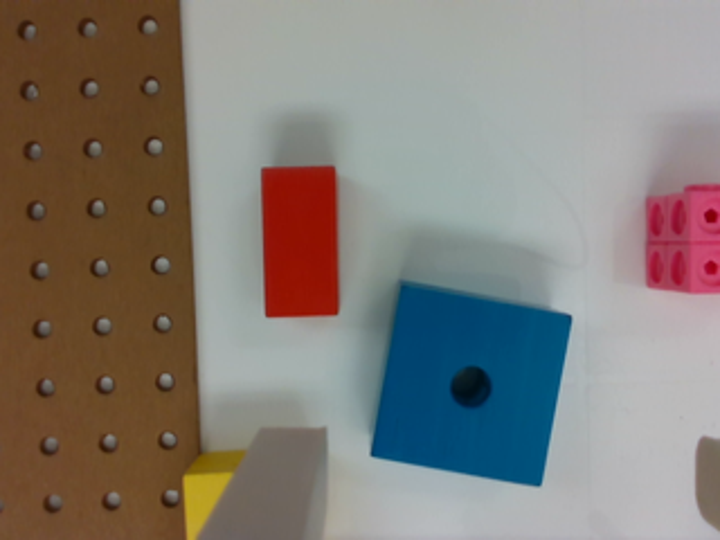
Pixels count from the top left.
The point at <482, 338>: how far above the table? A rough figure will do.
It's 1 inch up.
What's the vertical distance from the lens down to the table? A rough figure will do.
It's 12 inches up.
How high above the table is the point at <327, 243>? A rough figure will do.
Its height is 1 inch.
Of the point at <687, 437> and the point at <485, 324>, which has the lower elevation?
The point at <687, 437> is lower.
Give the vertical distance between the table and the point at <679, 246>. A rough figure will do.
It's 1 inch up.
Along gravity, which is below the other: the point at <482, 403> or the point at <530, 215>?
The point at <530, 215> is lower.
